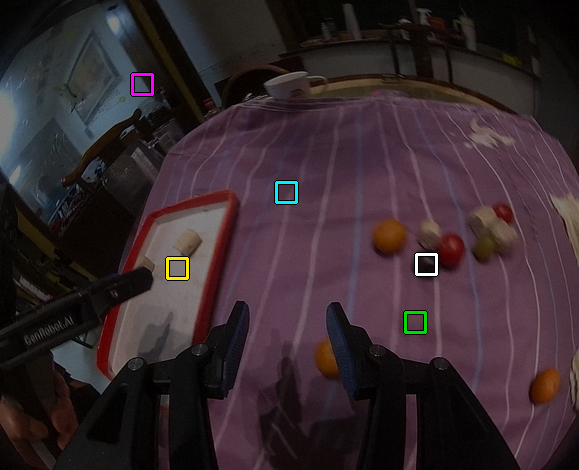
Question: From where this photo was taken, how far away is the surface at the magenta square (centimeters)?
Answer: 102.6 cm

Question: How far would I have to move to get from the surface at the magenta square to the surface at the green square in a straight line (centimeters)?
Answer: 193.8 cm

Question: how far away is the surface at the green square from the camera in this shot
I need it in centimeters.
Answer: 16.0 cm

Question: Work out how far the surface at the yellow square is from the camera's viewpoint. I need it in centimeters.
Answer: 29.3 cm

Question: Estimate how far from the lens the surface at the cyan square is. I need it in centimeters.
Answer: 29.9 cm

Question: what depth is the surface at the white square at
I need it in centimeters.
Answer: 17.0 cm

